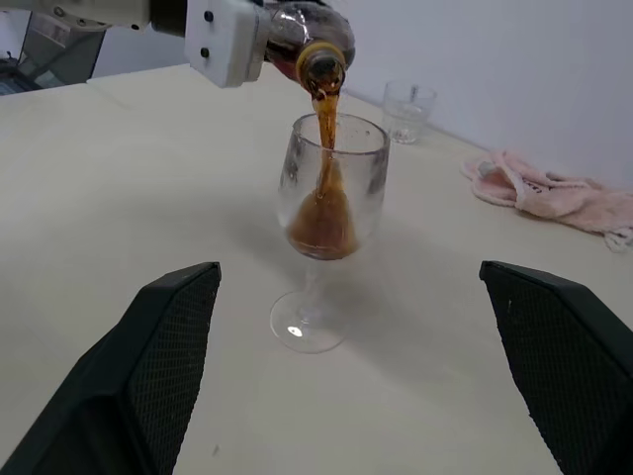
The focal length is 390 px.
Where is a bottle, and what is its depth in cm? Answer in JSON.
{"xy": [311, 48], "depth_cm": 21.8}
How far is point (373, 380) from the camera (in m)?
0.30
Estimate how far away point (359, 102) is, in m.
0.76
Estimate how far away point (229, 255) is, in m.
0.39
